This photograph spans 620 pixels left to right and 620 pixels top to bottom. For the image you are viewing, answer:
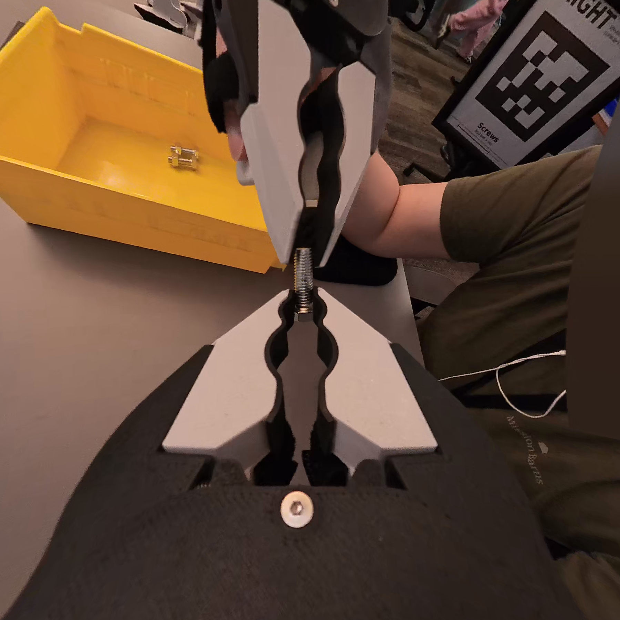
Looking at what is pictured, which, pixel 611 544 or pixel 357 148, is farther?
pixel 611 544

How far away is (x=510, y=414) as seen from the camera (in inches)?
12.28

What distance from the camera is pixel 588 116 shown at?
1.836ft

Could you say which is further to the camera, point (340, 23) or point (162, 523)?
point (340, 23)

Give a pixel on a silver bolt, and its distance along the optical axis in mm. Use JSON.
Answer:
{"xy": [302, 275], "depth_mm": 141}

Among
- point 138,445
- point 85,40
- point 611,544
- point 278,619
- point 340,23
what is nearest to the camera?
point 278,619

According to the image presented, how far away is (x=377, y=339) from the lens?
9.8 centimetres

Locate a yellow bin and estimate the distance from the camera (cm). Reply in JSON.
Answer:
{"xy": [118, 197], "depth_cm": 24.6}

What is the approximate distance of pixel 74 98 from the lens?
13.61 inches

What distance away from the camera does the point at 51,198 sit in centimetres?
25.6

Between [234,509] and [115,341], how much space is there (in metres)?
0.30

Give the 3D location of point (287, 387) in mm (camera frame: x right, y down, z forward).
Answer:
(-27, 93, 330)

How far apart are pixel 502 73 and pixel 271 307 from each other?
0.80m

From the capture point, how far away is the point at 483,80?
615mm

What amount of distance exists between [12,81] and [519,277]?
0.55 metres

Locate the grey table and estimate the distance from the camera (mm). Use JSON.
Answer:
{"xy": [83, 325], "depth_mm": 278}

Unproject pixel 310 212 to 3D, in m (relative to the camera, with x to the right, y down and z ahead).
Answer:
(0.000, -0.051, 0.147)

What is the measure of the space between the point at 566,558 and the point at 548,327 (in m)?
0.20

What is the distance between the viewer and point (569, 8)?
491mm

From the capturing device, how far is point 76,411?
24.9 centimetres
